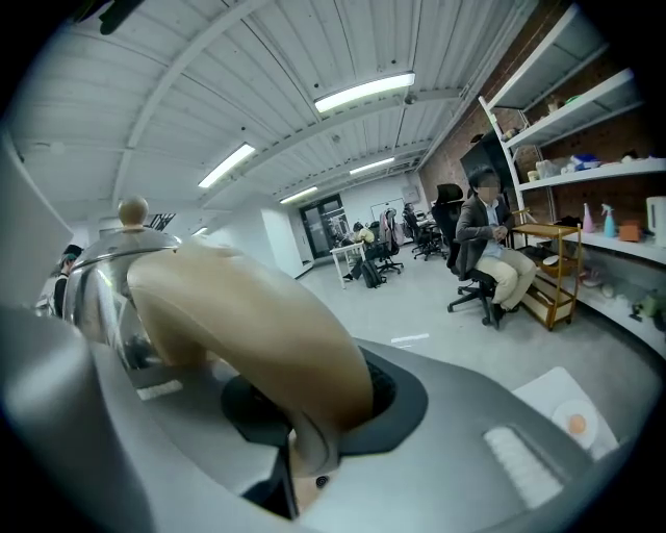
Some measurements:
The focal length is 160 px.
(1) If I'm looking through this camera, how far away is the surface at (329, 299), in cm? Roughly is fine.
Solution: 258 cm
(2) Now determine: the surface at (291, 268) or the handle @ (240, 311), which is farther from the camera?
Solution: the surface at (291, 268)
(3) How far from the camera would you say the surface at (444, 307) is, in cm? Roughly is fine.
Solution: 137 cm
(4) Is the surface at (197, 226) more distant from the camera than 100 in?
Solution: yes
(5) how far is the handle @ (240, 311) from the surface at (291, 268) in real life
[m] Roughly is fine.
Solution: 4.90 m
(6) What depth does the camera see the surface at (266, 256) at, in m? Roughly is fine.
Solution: 4.28 m
